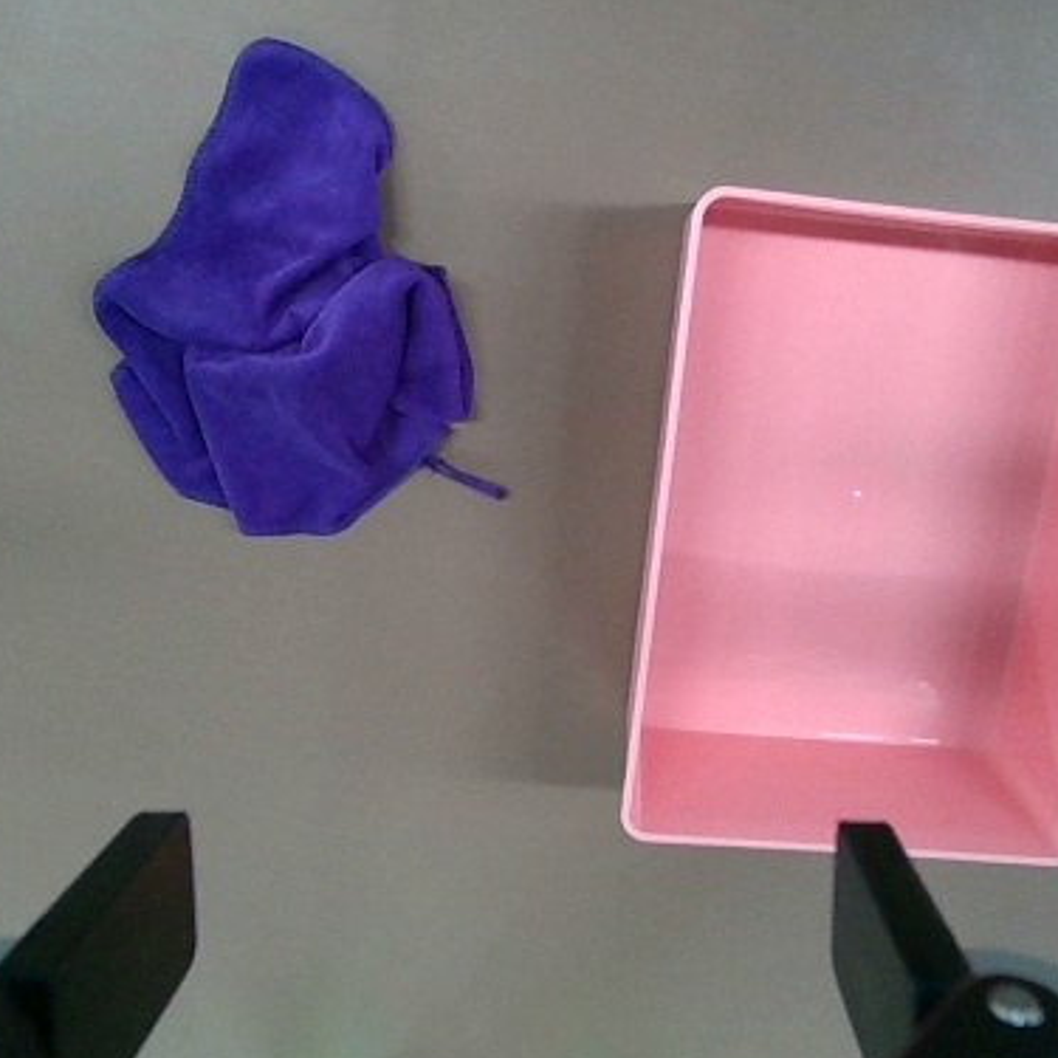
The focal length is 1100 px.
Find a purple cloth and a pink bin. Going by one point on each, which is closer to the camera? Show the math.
Purple cloth: at (292, 376), depth: about 54.0 cm
Pink bin: at (923, 410), depth: about 59.7 cm
Depths: 54.0 < 59.7
Answer: purple cloth
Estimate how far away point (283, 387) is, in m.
0.54
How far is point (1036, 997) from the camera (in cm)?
10.3
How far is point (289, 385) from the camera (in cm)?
54.1
